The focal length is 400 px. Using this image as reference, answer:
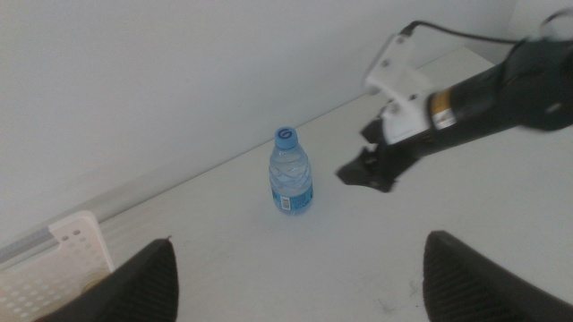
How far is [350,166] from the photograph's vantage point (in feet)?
1.480

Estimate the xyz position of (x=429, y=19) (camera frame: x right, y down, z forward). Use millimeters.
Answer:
(266, -278, 784)

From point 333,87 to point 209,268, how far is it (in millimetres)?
398

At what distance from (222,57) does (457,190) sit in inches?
16.75

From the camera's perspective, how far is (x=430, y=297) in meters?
0.114

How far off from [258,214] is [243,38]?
0.278 meters

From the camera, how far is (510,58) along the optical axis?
337 mm

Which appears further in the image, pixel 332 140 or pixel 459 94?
pixel 332 140

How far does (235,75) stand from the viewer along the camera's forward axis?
2.070 ft

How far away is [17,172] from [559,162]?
820mm

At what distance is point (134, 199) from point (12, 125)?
0.764 feet

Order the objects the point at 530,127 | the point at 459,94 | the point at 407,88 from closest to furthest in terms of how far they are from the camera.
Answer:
the point at 530,127, the point at 459,94, the point at 407,88

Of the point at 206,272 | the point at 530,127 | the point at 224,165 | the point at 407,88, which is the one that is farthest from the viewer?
the point at 224,165

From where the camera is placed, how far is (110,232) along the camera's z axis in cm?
67.2

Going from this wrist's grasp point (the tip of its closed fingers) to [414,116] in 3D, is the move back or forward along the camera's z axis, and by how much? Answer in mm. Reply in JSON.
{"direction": "forward", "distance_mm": 275}

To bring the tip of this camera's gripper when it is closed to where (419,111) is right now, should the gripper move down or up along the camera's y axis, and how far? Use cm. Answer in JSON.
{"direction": "up", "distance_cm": 7.8}

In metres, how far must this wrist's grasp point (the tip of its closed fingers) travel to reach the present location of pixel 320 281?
0.485

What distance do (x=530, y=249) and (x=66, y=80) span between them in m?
0.662

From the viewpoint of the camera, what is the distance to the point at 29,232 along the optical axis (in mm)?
622

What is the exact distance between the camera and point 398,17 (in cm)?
73.6

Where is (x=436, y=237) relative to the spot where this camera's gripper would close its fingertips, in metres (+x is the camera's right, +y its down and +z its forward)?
(0.036, -0.008, -0.008)

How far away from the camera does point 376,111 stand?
0.795 meters

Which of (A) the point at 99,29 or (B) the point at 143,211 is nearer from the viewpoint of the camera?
(A) the point at 99,29

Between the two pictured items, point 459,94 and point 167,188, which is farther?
point 167,188

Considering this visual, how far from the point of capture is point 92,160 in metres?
0.597

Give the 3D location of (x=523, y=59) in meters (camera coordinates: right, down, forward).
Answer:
(0.184, -0.082, 0.322)

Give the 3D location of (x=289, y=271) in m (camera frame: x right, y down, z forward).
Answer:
(-0.002, 0.160, 0.596)
